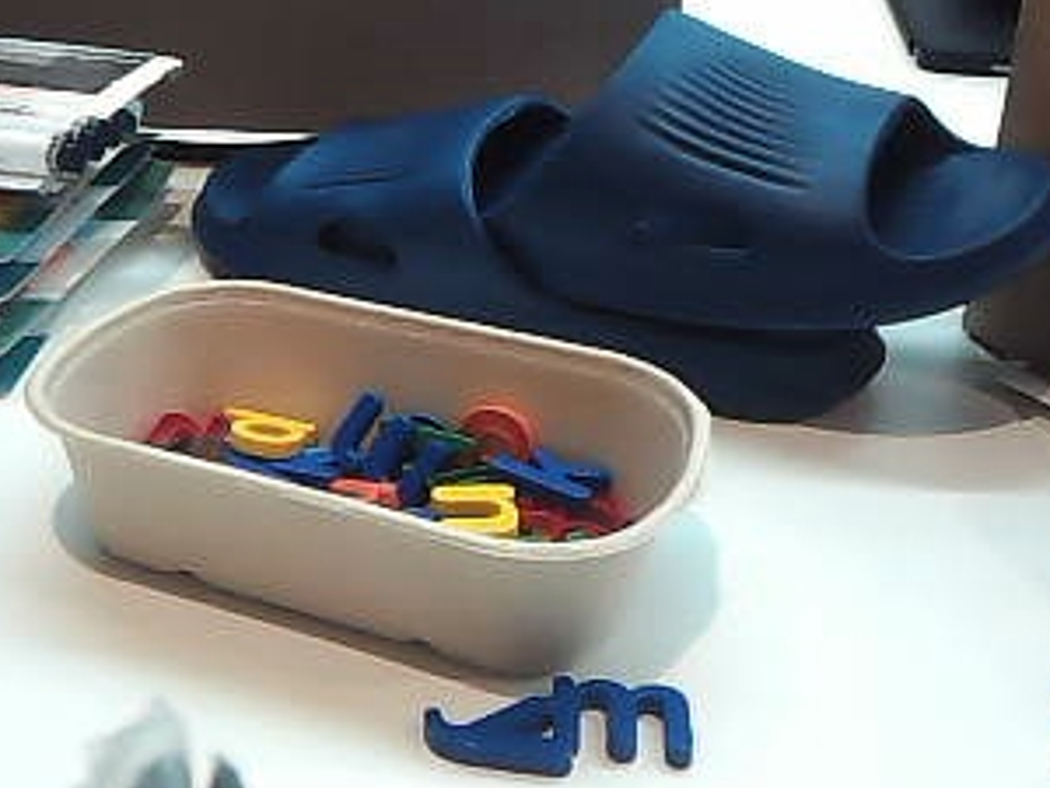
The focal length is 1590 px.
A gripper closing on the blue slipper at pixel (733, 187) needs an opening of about 9.6cm.
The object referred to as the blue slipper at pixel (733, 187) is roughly 14.7cm long.
